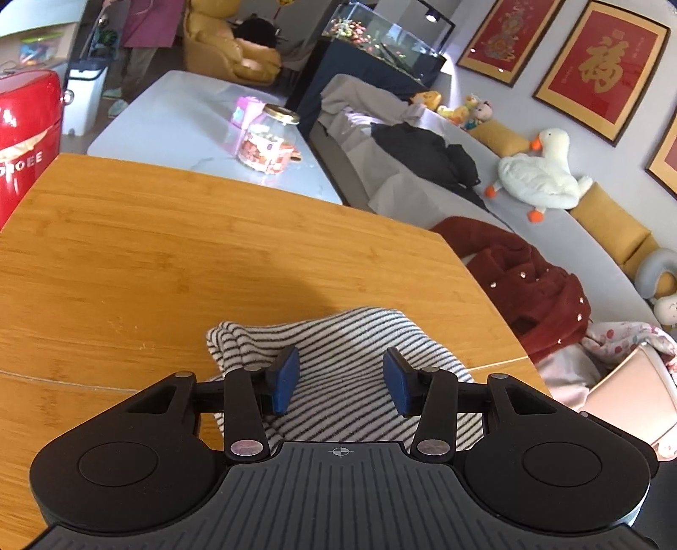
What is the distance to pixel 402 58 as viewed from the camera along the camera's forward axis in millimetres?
2179

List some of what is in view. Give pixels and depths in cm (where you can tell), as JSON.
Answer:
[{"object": "wooden table", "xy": [148, 262], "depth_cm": 20.7}, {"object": "glass jar", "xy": [266, 144]}, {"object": "striped garment", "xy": [338, 364]}, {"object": "dark red coat", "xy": [533, 283], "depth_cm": 73.7}, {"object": "grey sofa", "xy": [550, 237], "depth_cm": 125.6}, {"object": "plush goose", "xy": [541, 173], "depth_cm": 131.2}]

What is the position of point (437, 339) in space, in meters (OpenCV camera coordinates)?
(0.100, 0.060, 0.308)

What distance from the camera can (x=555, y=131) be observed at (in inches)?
52.53

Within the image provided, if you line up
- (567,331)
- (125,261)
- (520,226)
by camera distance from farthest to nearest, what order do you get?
(520,226) > (567,331) > (125,261)

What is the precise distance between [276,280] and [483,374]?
232 mm

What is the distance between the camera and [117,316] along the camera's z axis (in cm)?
16.4

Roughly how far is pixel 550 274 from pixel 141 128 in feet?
3.802

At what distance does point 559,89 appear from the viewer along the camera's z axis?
4.400 ft

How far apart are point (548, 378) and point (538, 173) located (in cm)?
113.8

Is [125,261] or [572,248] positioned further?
[572,248]

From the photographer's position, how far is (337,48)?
1.876 m

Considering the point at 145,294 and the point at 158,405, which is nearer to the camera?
the point at 158,405

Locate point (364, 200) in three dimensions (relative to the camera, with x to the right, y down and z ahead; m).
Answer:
(0.124, -0.392, 1.532)

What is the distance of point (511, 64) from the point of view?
1.645 metres

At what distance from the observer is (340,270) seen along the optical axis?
1.034 feet

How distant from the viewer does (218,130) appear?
760 mm

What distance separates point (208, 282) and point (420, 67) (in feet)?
9.413
